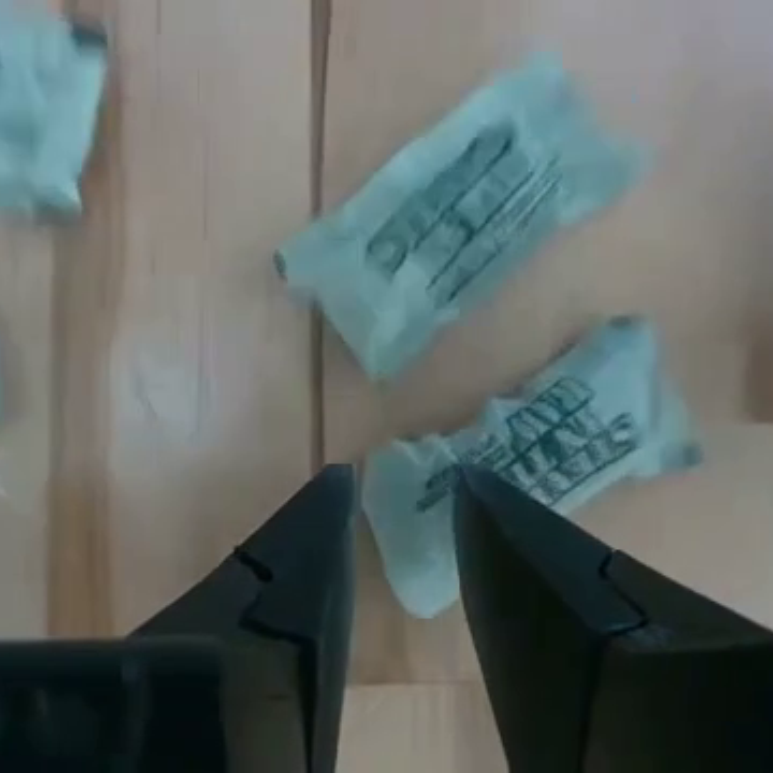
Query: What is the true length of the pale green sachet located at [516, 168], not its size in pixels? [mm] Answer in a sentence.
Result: It comes to about 61 mm.
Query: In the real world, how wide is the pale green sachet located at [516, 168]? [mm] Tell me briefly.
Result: About 27 mm, judging by the image.
